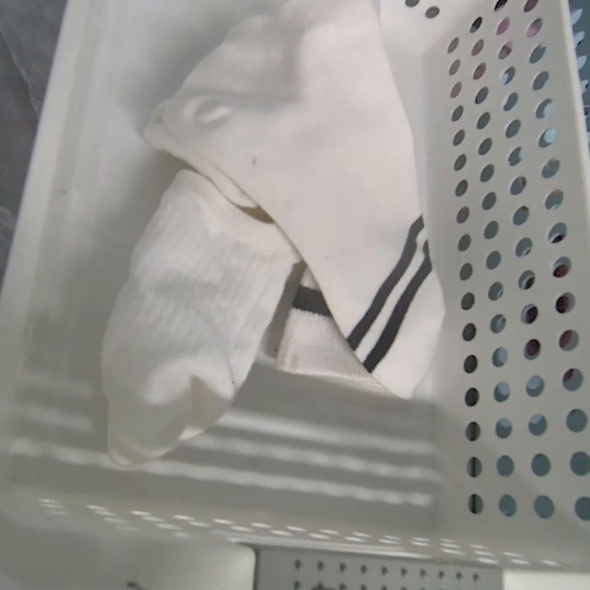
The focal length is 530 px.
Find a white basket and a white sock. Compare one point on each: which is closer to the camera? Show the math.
White basket: at (324, 485), depth ≈ 22.4 cm
White sock: at (215, 260), depth ≈ 19.6 cm
Compare the depths: 19.6 < 22.4
Closer: white sock
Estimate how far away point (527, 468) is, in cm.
21.2
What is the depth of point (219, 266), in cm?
19.6
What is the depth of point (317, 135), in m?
0.20
